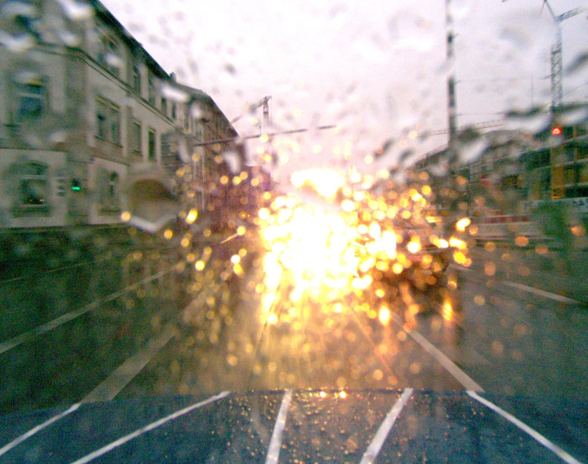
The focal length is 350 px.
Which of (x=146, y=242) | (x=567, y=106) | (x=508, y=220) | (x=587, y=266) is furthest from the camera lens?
(x=567, y=106)

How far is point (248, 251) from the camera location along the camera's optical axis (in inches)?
607

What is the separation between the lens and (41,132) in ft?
50.2

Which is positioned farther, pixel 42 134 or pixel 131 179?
pixel 131 179

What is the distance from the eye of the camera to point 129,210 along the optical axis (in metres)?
20.9

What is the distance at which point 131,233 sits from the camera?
20961 millimetres

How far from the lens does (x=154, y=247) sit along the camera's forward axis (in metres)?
17.5

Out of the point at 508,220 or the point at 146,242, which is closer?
the point at 508,220

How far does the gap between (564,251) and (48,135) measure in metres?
20.5

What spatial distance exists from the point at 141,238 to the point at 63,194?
6698 mm

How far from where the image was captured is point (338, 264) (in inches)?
446

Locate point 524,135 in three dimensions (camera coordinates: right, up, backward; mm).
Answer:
(45419, 19129, -69374)

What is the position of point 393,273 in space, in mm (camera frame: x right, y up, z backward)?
(2304, -948, -8343)

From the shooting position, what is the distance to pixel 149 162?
24077mm

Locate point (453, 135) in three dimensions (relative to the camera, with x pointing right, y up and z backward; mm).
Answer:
(7168, 4350, -15815)

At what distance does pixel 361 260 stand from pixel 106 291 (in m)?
15.4

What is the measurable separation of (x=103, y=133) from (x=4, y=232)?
21.9 feet

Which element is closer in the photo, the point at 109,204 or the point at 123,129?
the point at 109,204

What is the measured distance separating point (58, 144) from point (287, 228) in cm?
1108

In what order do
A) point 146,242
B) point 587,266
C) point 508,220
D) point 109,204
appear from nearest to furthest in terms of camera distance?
point 587,266 < point 508,220 < point 109,204 < point 146,242

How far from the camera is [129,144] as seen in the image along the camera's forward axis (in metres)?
20.8

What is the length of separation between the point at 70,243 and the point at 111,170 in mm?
4783

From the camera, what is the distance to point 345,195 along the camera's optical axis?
68.9m
